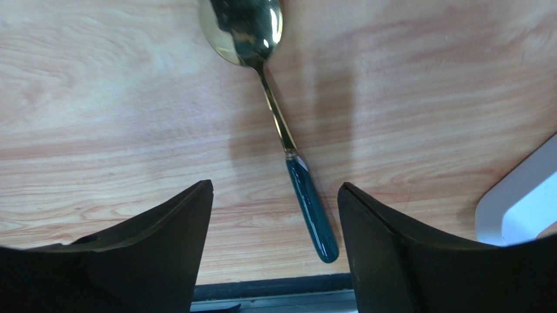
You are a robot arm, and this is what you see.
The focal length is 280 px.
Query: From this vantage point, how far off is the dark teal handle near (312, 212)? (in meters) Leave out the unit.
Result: 0.177
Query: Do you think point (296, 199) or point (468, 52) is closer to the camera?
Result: point (468, 52)
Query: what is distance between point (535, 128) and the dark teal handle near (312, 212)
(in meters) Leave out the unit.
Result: 0.138
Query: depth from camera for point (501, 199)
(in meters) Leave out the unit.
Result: 0.169
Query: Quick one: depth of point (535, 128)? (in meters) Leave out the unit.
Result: 0.161
